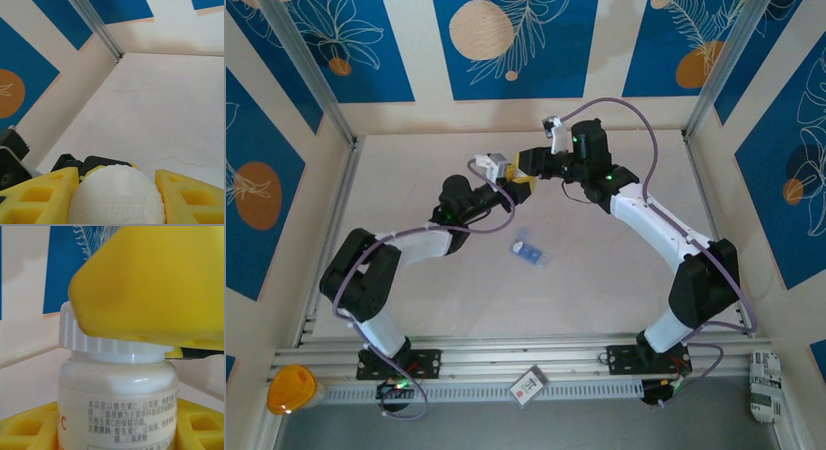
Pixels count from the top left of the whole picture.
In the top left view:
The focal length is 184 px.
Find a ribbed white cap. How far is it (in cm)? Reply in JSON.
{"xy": [117, 189], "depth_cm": 7.4}
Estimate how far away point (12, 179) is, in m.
0.107
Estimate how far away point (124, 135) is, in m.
0.503
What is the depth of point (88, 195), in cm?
7.2
